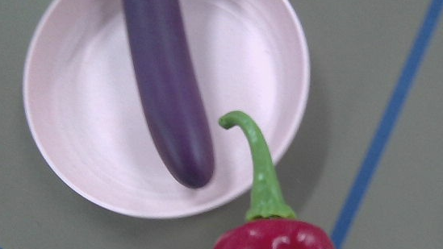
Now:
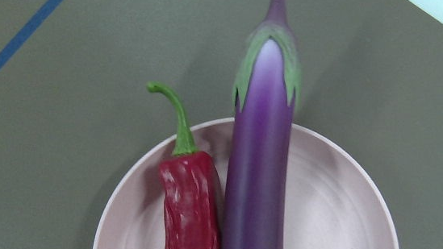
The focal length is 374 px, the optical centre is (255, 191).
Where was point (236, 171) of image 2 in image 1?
out of view
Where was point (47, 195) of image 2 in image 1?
out of view
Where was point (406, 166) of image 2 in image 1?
out of view
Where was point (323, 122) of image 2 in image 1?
out of view
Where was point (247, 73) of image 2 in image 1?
out of view
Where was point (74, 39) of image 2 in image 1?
out of view
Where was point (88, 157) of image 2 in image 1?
out of view
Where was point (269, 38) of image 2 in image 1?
out of view
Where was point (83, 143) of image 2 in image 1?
out of view
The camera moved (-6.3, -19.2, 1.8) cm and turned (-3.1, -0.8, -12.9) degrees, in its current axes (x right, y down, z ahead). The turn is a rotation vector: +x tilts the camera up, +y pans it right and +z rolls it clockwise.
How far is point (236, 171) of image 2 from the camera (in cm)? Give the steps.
Match in image 1: out of view, so can't triangulate
Depth ≈ 22.0 cm
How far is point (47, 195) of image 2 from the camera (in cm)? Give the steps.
Match in image 1: out of view, so can't triangulate
Depth ≈ 27.8 cm
